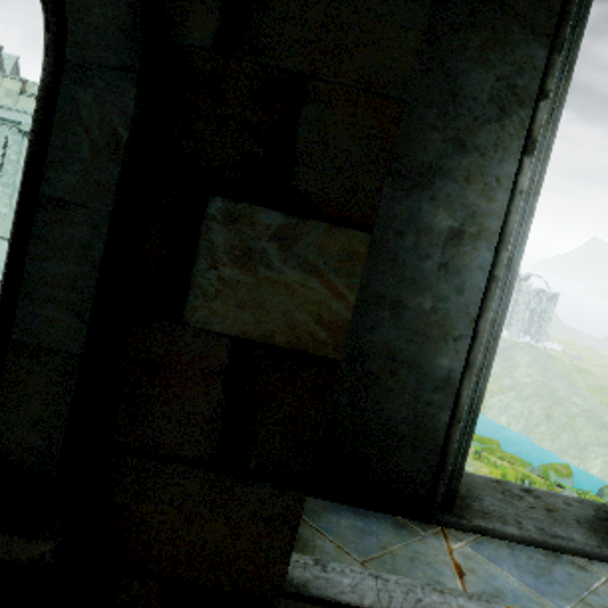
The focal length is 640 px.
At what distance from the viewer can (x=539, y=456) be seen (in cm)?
7106

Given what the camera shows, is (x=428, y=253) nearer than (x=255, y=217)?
No

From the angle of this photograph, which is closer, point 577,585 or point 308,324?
point 308,324

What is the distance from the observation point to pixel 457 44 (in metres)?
2.98

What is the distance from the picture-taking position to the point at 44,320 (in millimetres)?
1965

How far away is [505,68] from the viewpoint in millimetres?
2994

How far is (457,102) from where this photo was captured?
303cm

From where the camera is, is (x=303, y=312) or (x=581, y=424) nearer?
(x=303, y=312)

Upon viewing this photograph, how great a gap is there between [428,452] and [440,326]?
667 mm

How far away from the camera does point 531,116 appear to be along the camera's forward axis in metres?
3.03

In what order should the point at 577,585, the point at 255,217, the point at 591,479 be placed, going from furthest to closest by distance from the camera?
the point at 591,479 → the point at 577,585 → the point at 255,217

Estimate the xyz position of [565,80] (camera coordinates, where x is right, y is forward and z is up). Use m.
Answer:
(1.33, 3.10, 1.14)

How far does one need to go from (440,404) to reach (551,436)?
75.8 metres

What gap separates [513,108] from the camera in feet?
9.95

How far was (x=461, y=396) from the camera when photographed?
3301 mm

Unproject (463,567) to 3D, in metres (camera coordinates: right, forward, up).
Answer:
(0.76, 3.12, -1.23)

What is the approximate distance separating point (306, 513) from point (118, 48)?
2.36m

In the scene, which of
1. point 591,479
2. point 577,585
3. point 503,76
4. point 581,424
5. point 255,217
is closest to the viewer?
point 255,217

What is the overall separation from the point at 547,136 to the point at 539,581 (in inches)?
85.8

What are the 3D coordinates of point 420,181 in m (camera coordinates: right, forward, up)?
(0.58, 3.11, 0.62)

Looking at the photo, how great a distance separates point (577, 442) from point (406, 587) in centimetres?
7559

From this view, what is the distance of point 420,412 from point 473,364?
372 mm

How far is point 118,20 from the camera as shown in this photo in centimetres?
179
